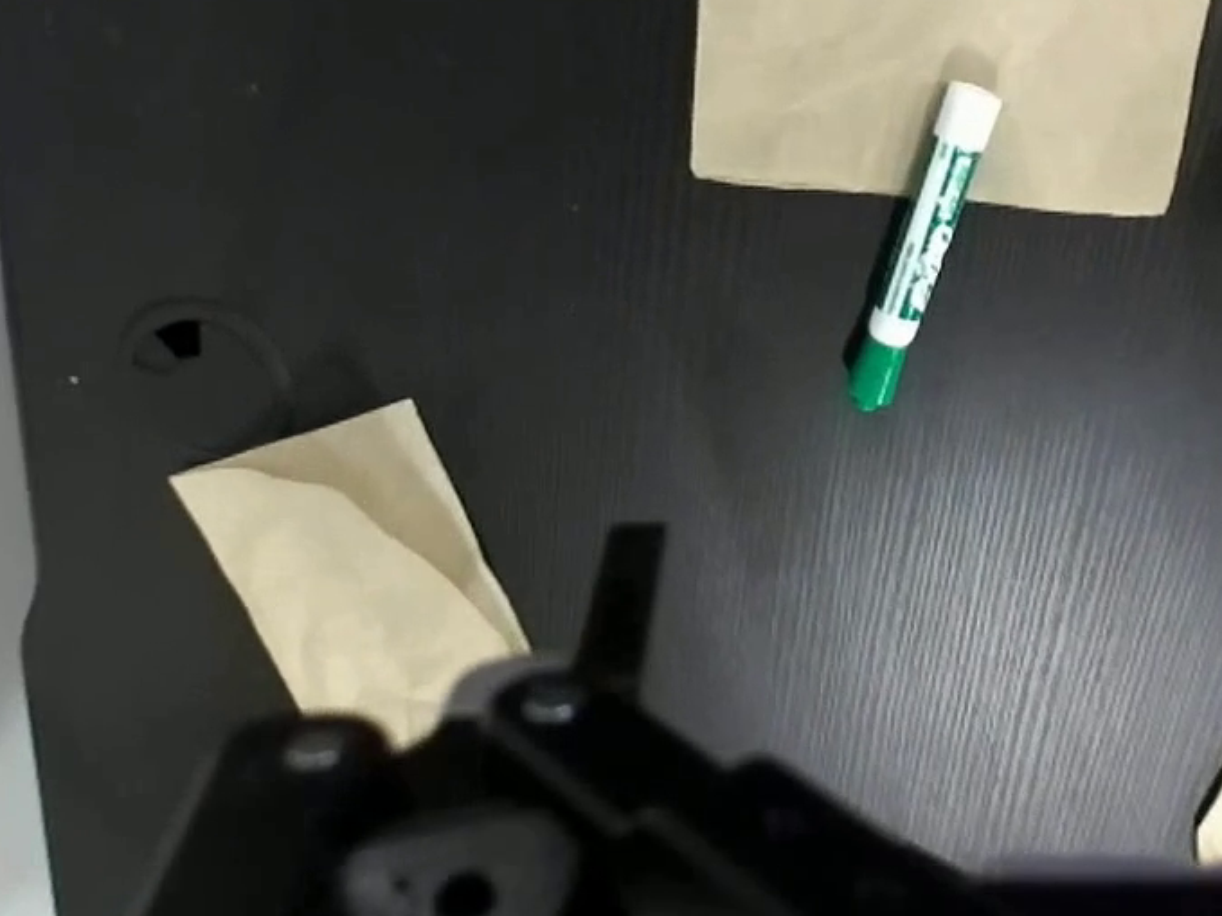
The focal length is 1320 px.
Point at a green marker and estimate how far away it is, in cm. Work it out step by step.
Pixel: (969, 107)
Edges: (865, 411), (977, 86)
Apparent size = sqrt((977 - 865)^2 + (411 - 86)^2) = 344 px
Physical size ≈ 12.2 cm
Distance from the camera = focal length * physical size / apparent size = 1320 * 12.2 / 344 = 46.8 cm
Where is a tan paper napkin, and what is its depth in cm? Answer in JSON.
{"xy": [328, 515], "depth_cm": 51.7}
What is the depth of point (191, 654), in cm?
55.7
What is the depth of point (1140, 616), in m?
0.526
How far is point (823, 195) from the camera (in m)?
0.461
